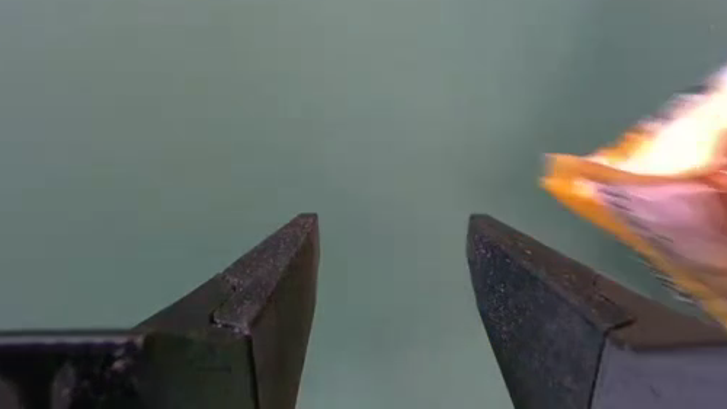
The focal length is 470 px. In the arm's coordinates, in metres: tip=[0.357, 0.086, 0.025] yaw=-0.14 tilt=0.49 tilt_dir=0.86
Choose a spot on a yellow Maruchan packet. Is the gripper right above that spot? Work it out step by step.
Yellow Maruchan packet: pixel (698, 188)
Going straight down, the gripper lands at: (357, 222)
Offset right in the image ~ 0.048 m
Offset up in the image ~ 0.010 m
Image right, in the arm's axes = (cos(yaw), sin(yaw)) = (cos(-0.14), sin(-0.14)) = (0.990, -0.140)
Image up, in the arm's axes = (-sin(yaw), cos(yaw)) = (0.140, 0.990)
Move = offset right * image right + offset up * image up = 0.048 * (0.990, -0.140) + 0.010 * (0.140, 0.990) = (0.049, 0.003) m
Goal = tip + move = (0.357, 0.086) + (0.049, 0.003) = (0.406, 0.089) m
Distance to move = sqrt(0.049**2 + 0.003**2) = 0.049 m
Lined up (within 0.02 m)? 0.049 >= 0.02, so no
